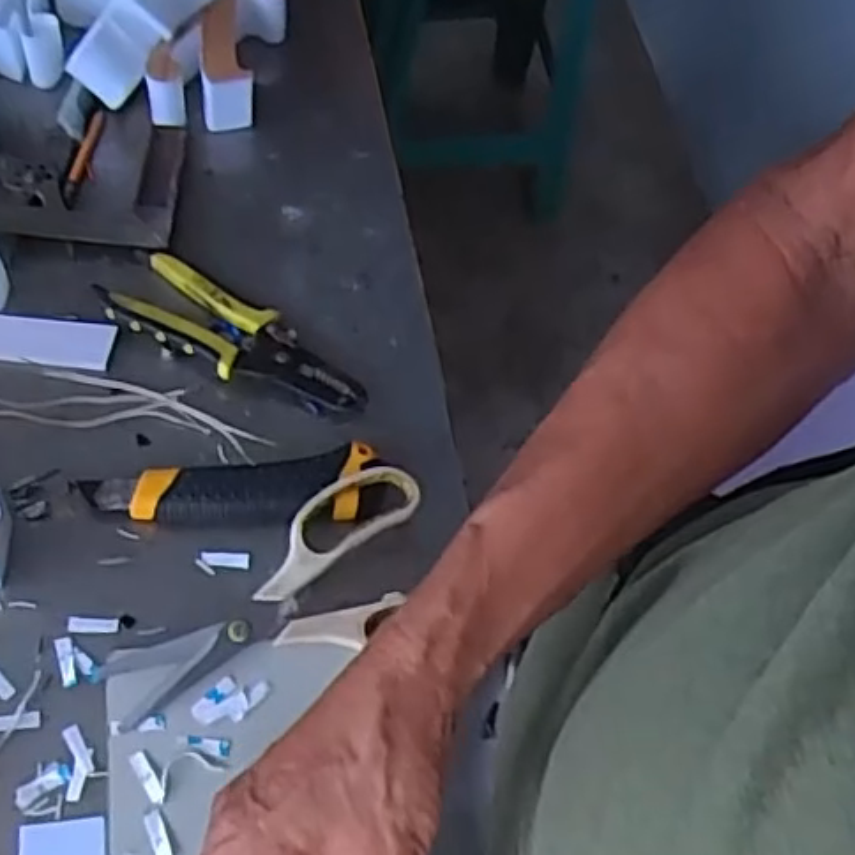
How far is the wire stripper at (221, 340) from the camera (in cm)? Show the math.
Edges: (96, 285), (337, 415)
Real size parallel to the image plane ≈ 16.2 cm
Apparent size = sqrt((337 - 96)^2 + (415 - 285)^2) = 274 px
Focal length ≈ 1000 px
Distance from the camera = focal length * real size / apparent size = 1000 * 16.2 / 274 = 59.1 cm
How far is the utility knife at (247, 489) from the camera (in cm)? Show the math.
Edges: (85, 501), (381, 463)
Real size parallel to the image plane ≈ 16.2 cm
Apparent size = sqrt((381 - 85)^2 + (501 - 463)^2) = 298 px
Distance from the camera = focal length * real size / apparent size = 1000 * 16.2 / 298 = 54.4 cm
